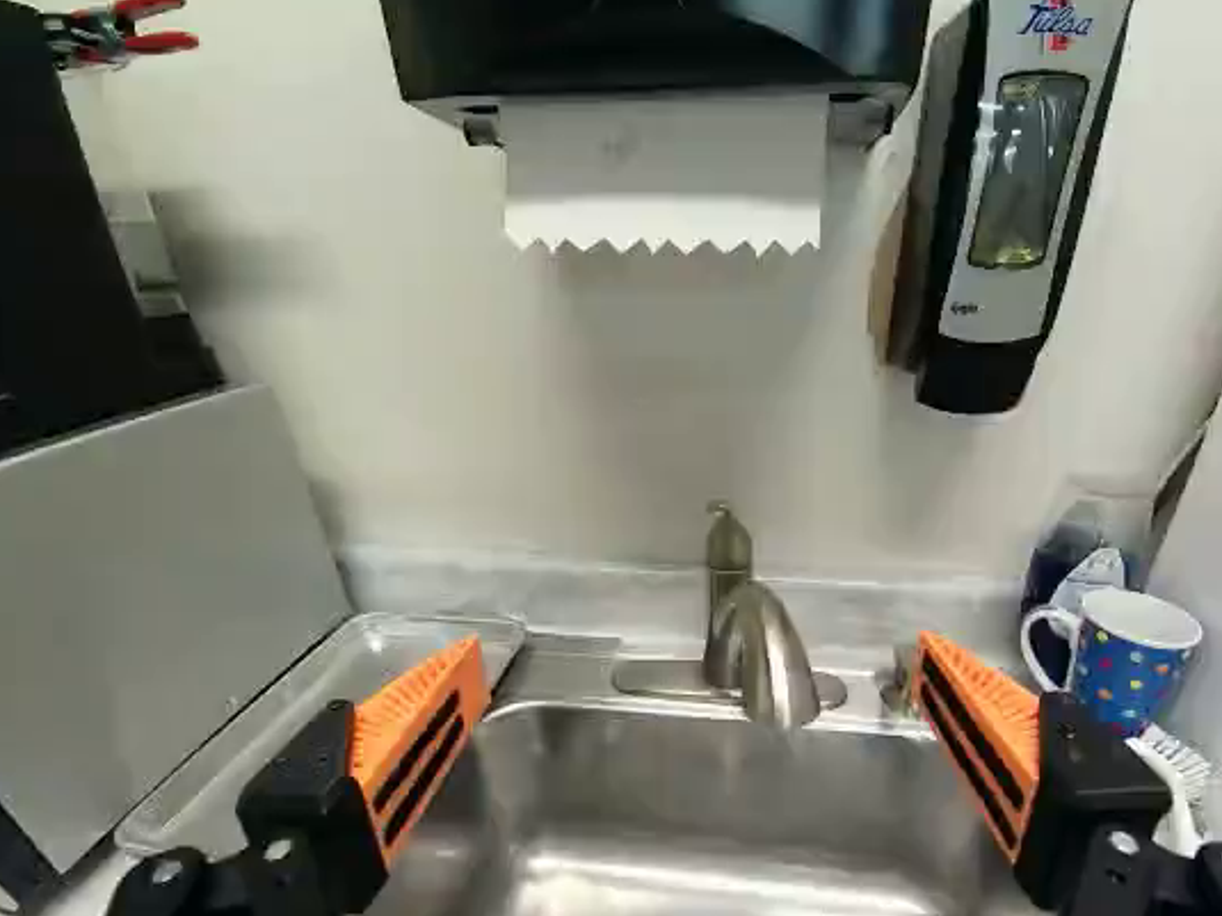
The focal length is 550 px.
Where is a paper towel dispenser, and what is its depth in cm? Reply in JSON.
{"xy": [487, 28], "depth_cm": 28.4}
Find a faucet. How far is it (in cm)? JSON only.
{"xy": [757, 661], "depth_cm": 36.3}
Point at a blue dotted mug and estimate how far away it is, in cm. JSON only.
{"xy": [1134, 645], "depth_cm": 45.7}
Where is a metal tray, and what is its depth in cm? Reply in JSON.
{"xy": [371, 649], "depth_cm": 67.3}
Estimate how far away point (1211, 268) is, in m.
0.462
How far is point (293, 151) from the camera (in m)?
0.517
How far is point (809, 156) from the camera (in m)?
0.320
